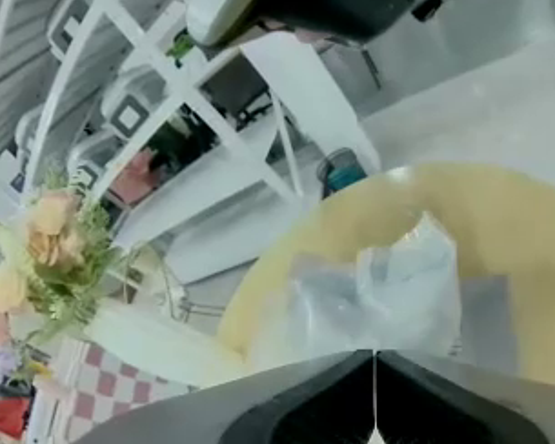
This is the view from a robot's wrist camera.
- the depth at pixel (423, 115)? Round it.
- The depth is 132 centimetres.
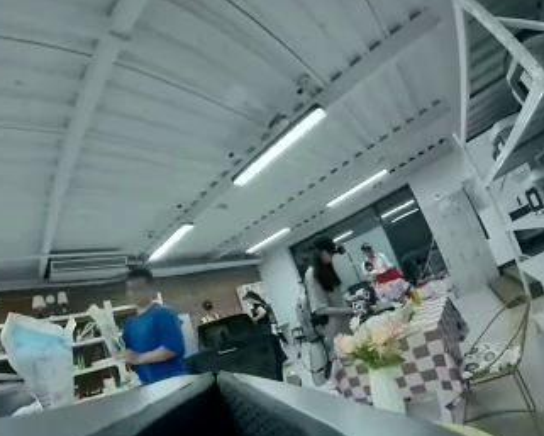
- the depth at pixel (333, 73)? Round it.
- The depth is 241 centimetres.
